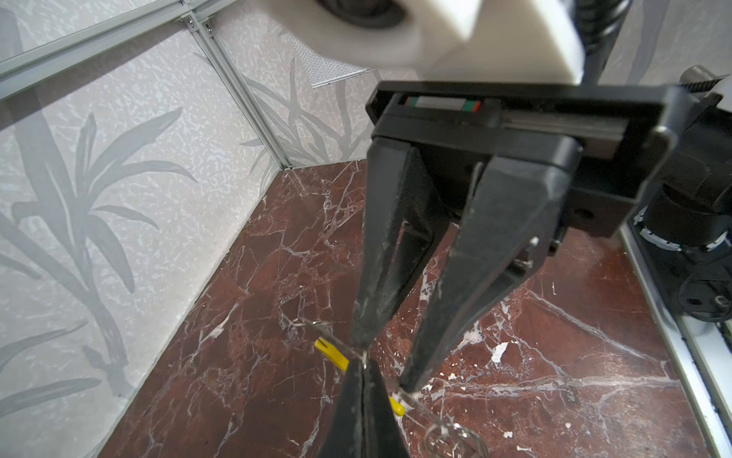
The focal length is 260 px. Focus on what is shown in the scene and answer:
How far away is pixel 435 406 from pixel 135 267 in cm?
54.8

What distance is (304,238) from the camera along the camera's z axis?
0.540 metres

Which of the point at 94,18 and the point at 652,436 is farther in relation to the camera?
the point at 94,18

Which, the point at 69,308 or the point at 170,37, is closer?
the point at 69,308

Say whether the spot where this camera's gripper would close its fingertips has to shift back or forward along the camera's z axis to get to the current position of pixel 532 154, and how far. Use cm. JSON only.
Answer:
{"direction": "back", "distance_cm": 1.9}

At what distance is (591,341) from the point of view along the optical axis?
28.0 cm

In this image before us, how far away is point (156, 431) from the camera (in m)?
0.381

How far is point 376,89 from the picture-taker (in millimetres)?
119

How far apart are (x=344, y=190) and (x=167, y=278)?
402 mm

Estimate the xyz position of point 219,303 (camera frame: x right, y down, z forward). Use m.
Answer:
(-0.286, 0.138, 0.502)

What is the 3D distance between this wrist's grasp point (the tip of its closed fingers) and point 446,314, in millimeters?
38

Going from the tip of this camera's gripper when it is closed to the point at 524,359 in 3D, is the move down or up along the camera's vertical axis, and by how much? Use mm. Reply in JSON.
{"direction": "down", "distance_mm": 88}

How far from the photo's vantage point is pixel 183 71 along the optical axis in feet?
1.829

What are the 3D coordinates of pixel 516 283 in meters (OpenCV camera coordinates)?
(0.064, 0.022, 0.108)

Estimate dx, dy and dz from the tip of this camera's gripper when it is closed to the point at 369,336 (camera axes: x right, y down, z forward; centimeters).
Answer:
(0.3, -0.9, 1.3)

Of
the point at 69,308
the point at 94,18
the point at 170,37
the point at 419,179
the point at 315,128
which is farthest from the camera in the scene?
the point at 315,128

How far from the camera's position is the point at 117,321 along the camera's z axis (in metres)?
0.447

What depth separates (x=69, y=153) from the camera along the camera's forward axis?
40.1cm

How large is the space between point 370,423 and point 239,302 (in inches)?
19.34

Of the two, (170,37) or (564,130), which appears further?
(170,37)

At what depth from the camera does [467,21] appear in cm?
5.0

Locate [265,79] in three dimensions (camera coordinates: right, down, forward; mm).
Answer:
(-249, -349, 646)

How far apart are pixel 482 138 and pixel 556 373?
30.4cm

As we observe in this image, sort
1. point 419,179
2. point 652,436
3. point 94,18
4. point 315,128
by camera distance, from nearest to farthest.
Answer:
point 419,179
point 652,436
point 94,18
point 315,128

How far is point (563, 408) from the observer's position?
25.5cm

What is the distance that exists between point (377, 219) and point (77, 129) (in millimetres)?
576

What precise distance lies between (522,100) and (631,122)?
0.093 ft
